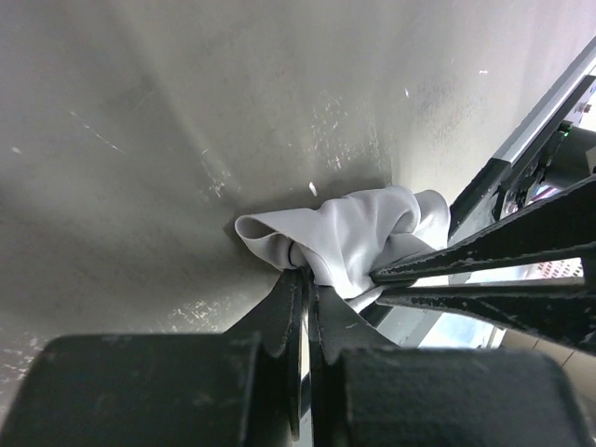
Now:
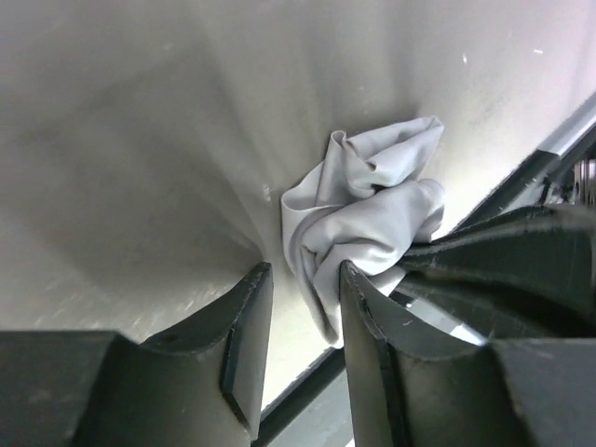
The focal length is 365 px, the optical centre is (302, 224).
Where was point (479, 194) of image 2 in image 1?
hidden
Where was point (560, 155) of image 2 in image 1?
[511, 162]
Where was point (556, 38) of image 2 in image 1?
[500, 56]
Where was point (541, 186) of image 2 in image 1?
[495, 194]
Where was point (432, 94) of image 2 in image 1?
[374, 134]
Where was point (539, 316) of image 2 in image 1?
moved
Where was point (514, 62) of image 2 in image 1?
[460, 86]
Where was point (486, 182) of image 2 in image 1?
hidden
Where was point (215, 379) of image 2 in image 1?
on the gripper
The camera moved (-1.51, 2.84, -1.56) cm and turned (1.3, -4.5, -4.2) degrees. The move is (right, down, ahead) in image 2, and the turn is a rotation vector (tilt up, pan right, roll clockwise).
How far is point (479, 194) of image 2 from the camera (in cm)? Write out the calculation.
Match in image 1: hidden, so can't triangulate
Depth ≈ 25.8 cm
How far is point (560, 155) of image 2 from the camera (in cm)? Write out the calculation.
Match in image 1: (511, 162)
Lens distortion: small
Without the rotation = (511, 162) rotated by (-1.3, 4.5, 4.2) degrees = (554, 185)
Disparity in y = 185 − 155 = 30 px
Pixels from centre = 185 − 224 = -39 px
Depth = (focal length × move down − pixels from centre × move ahead) / disparity = (365 × 2.84 − (-39) × (-1.56)) / 30 = (1036.6 − 60.84) / 30 = 975.76 / 30 = 32.5 cm
